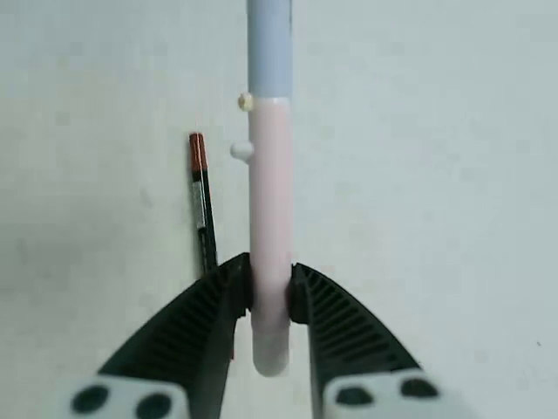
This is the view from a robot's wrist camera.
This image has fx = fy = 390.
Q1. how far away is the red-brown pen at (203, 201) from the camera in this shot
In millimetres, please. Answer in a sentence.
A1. It's 242 mm away.

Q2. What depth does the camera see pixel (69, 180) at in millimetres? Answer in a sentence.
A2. I'd say 236 mm.

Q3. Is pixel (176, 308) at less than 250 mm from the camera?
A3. yes

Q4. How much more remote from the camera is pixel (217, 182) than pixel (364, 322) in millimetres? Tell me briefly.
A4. 152 mm.

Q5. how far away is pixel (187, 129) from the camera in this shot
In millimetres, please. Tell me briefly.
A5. About 254 mm.

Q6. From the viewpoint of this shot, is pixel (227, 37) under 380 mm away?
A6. yes

